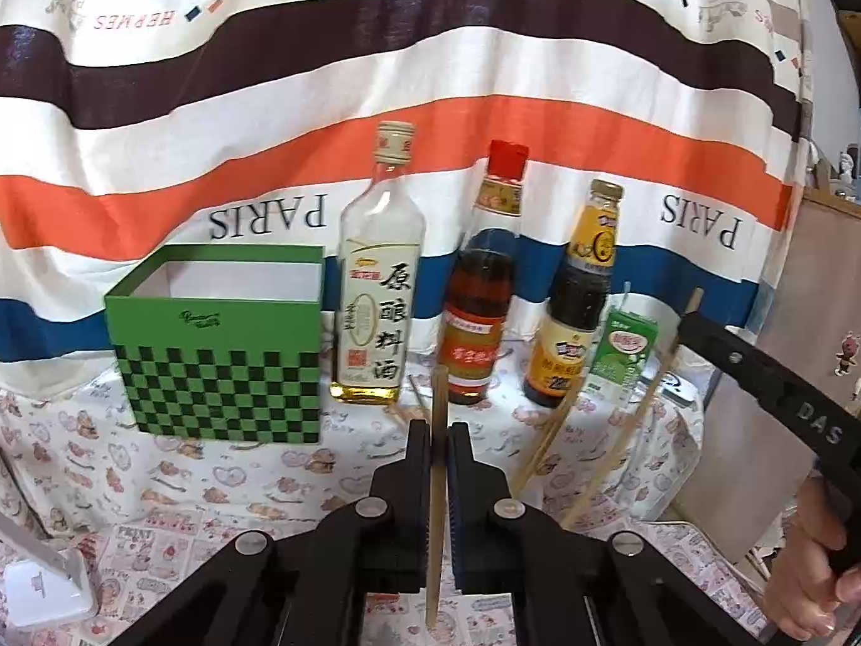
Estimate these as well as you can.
Question: Looking at this image, is the red-capped bottle placed to the right or the left of the striped cloth at (615, 42)?
Answer: left

Question: is the red-capped bottle too wide for a gripper opening of 2.2 cm?
Answer: Yes

Question: Along the camera's axes, how far is it from the green checkered box at (213, 331) to the striped cloth at (615, 42) in each of left/right, up/down and forward/back? Use cm. Use signs: + is right and down and forward.
Answer: [+32.3, -26.7, +1.0]

Question: To place the red-capped bottle at the striped cloth at (615, 42), would a person move it down or up in the picture?
Answer: up

